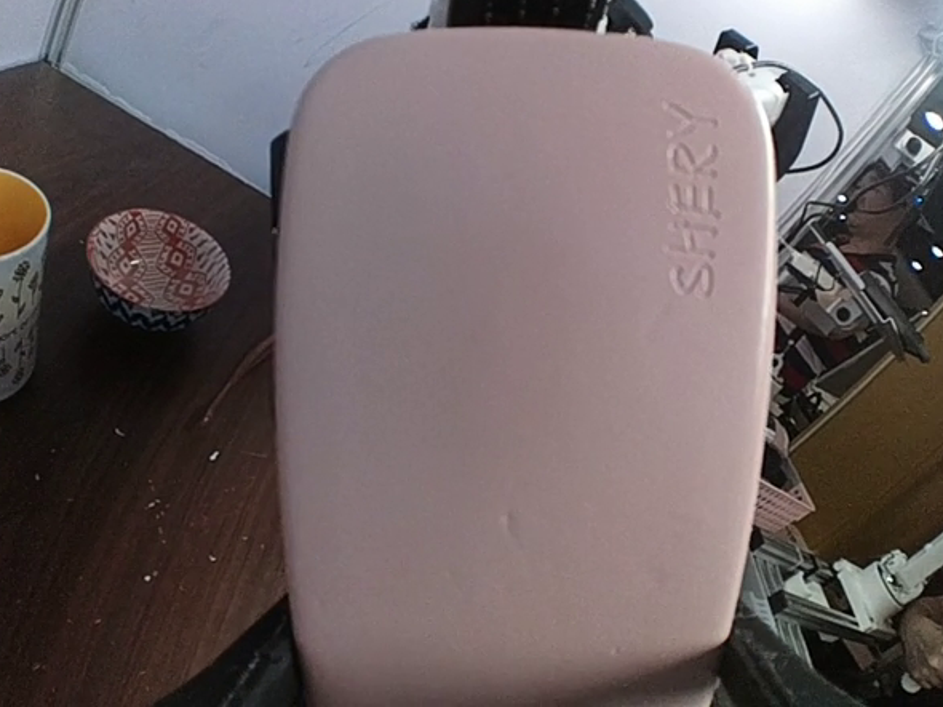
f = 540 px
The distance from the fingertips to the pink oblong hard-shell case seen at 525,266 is 68 millimeters.
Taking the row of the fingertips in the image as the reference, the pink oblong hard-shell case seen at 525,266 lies above it.
